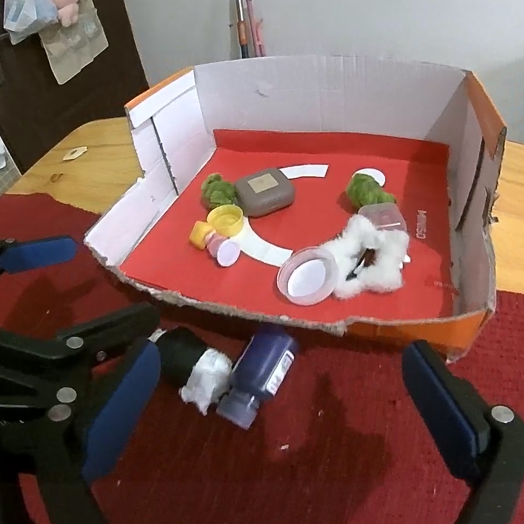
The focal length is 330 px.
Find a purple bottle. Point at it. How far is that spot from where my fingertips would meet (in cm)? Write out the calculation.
Where the fingertips would meet: at (282, 344), depth ≈ 12.9 cm
Purple bottle: at (270, 352), depth ≈ 17.5 cm
Forward = object depth − fingertip depth = 17.5 − 12.9 = 4.6 cm
Right of the fingertips ≈ -0.6 cm
Down from the fingertips ≈ 1.7 cm
Distance = √(forward² + right² + down²) = √(4.6² + (-0.6)² + 1.7²) = 4.9 cm
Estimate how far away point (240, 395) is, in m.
0.165
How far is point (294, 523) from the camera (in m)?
0.129
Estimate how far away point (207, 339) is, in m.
0.214
